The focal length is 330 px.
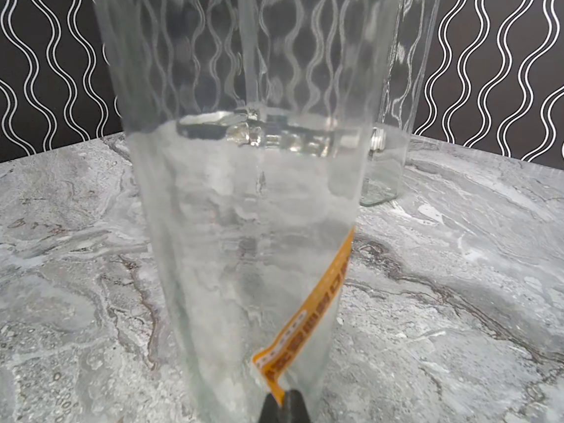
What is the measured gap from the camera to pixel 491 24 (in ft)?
1.57

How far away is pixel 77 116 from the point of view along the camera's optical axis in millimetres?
551

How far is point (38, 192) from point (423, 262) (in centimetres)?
40.1

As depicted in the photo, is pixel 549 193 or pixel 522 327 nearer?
pixel 522 327

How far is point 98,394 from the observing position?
0.18 m

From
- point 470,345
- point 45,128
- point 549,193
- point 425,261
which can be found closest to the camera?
point 470,345

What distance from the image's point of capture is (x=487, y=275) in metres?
0.27

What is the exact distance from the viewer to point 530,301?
242 mm

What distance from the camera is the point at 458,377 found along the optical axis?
191 mm

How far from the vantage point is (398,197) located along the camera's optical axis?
37.4 cm

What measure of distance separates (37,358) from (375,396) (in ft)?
0.65

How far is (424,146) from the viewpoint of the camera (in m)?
0.51

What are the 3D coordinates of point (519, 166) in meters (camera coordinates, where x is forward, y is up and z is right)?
(0.448, 0.056, 0.322)

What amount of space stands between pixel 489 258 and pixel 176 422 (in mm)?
268

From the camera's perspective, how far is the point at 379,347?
20.7cm

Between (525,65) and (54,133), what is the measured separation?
0.71 metres

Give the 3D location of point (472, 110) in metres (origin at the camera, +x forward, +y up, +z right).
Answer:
(0.526, 0.148, 0.300)

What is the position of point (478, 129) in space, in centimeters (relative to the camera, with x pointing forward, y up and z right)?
(52.8, 12.1, 31.2)

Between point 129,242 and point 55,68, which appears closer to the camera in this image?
point 129,242

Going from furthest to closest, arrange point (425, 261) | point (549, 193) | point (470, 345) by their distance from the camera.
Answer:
point (549, 193), point (425, 261), point (470, 345)

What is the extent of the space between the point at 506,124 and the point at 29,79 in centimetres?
70.5

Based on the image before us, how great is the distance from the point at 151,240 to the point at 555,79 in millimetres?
545

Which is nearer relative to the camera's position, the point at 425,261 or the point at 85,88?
the point at 425,261
